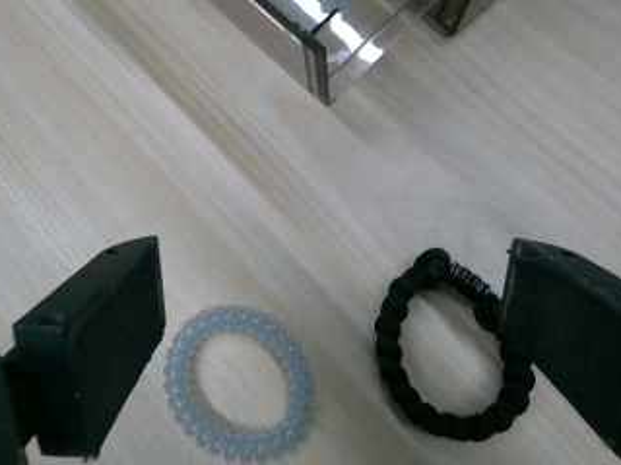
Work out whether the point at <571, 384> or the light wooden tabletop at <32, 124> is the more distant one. The light wooden tabletop at <32, 124>.
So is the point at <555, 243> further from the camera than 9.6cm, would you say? Yes.
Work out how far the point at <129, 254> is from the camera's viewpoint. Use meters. 0.081m.
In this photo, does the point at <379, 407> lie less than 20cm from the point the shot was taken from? Yes.
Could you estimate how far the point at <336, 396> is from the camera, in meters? 0.143m.
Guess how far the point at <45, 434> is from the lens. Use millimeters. 63mm.
